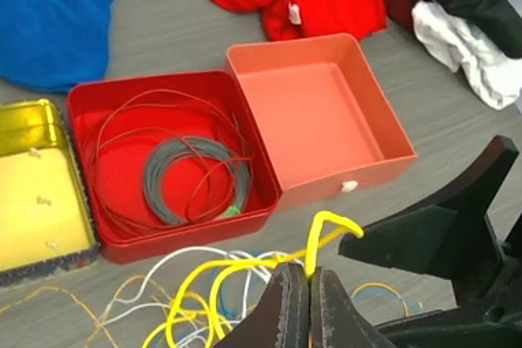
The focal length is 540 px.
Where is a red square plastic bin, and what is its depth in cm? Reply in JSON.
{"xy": [137, 130], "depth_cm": 60.7}
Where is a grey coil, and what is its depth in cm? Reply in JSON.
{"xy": [174, 150], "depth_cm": 60.9}
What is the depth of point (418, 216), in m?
0.326
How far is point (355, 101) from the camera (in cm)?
73.2
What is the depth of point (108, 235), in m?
0.547
